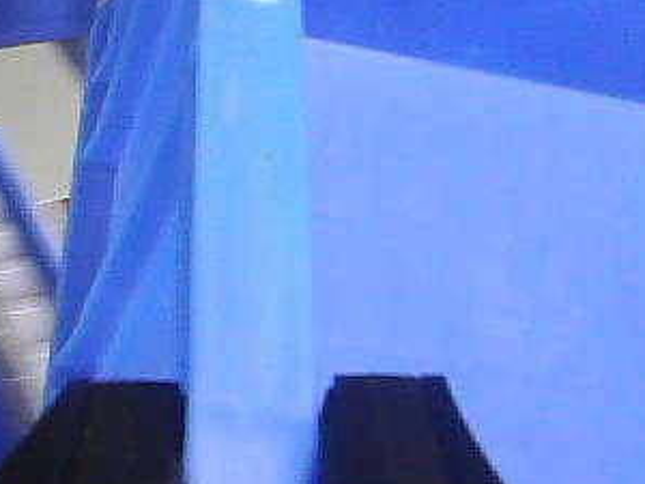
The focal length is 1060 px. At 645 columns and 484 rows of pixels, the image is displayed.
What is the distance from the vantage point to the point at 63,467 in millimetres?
95

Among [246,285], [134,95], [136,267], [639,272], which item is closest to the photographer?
[246,285]

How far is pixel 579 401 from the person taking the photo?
32.5 cm

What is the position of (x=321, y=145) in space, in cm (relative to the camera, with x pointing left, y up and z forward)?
(0.0, 3.2, 35.2)

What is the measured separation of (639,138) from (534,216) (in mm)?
49

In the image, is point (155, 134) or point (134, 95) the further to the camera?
point (134, 95)

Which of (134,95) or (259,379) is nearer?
(259,379)

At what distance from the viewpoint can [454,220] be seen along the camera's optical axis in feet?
1.161

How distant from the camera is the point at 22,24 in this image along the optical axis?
29.15 inches

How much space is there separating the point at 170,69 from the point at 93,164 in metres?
0.121

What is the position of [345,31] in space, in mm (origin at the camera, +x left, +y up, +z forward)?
(-8, 72, 359)

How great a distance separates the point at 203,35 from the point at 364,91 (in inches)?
9.18

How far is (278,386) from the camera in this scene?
11.0 cm

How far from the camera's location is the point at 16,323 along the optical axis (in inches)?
24.78

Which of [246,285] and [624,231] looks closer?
[246,285]

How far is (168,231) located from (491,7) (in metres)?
0.224

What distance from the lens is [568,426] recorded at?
1.041ft

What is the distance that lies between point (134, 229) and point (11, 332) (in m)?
0.454

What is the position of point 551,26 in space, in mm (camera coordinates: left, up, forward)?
(-76, 72, 357)

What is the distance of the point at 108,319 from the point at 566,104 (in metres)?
0.224

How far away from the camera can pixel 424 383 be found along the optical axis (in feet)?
0.358

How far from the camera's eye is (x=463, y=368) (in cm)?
31.3

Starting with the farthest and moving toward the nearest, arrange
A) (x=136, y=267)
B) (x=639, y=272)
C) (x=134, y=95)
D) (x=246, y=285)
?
(x=639, y=272), (x=134, y=95), (x=136, y=267), (x=246, y=285)
